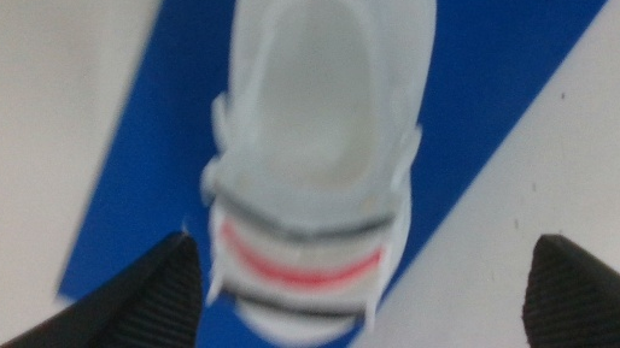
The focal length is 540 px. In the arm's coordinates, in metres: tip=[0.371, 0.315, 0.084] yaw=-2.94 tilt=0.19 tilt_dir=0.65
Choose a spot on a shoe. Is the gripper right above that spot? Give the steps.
Shoe: pixel (305, 178)
Spot straight below the gripper: (382, 172)
Error right in the picture: about -0.023 m
Error up in the picture: about -0.002 m
Picture right, in the arm's axes = (cos(yaw), sin(yaw)) = (cos(-2.94), sin(-2.94)) = (-0.980, -0.200)
Picture up, in the arm's axes = (-sin(yaw), cos(yaw)) = (0.200, -0.980)
Move = error right * picture right + error up * picture up = -0.023 * (-0.980, -0.200) + (-0.002) * (0.200, -0.980) = (0.022, 0.007) m
Goal = tip + move = (0.371, 0.315) + (0.022, 0.007) = (0.393, 0.322) m
Length of the move = sqrt(0.022^2 + 0.007^2) = 0.023 m
Lined up (within 0.02 m)? 0.023 >= 0.02, so no
